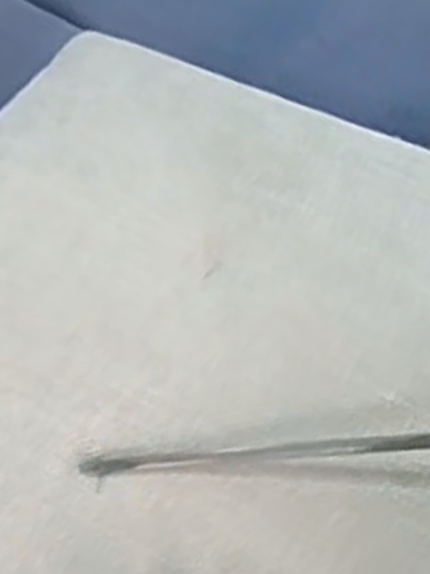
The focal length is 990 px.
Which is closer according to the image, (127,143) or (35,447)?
(35,447)

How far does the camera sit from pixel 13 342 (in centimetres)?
40.4

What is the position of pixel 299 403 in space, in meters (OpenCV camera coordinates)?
(0.033, 0.045, 0.381)

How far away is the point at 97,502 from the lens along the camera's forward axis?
368 mm

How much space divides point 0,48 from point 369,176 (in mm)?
273

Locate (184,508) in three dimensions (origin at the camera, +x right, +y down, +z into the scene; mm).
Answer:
(-11, 81, 363)

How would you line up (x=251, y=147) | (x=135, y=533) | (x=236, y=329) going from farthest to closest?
(x=251, y=147) → (x=236, y=329) → (x=135, y=533)

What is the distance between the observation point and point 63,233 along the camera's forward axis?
43.0 centimetres

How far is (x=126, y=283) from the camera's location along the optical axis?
41.4 cm

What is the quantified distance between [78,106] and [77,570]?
8.68 inches

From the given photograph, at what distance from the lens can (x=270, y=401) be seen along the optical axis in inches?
15.02

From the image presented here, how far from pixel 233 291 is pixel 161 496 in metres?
0.091

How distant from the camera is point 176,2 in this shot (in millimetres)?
621

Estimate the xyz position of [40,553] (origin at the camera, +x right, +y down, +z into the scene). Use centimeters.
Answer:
(-6.2, 9.6, 36.1)

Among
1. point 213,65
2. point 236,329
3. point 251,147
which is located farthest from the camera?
point 213,65

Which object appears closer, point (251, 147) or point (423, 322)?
point (423, 322)

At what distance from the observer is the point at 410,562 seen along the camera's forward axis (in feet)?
1.136

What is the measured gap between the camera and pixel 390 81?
1.893 feet

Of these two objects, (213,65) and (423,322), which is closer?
(423,322)

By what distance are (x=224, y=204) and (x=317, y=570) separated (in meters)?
0.165

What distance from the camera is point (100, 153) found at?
455 mm

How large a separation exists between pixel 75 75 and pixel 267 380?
192 millimetres

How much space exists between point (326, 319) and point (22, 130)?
17.1cm
